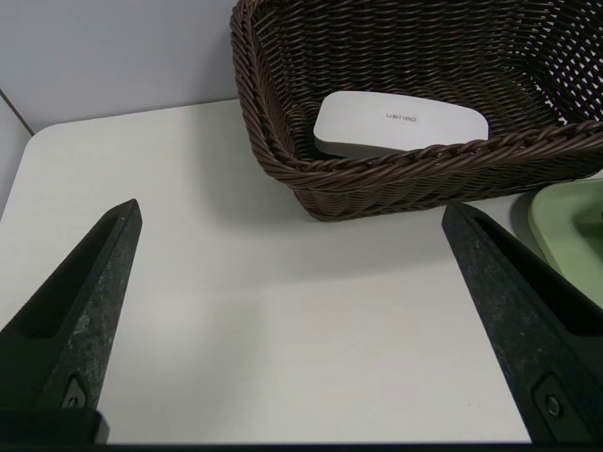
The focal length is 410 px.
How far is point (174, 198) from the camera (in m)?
0.351
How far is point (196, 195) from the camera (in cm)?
35.0
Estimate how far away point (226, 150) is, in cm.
37.4
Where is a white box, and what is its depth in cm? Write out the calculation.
Position in the image: (397, 123)
Endpoints: (315, 124), (488, 124)
Apparent size = 488 − 315 = 173 px
Real size ≈ 13.2 cm
Depth = focal length × real size ÷ apparent size = 410 × 13.2 ÷ 173 = 31.3 cm
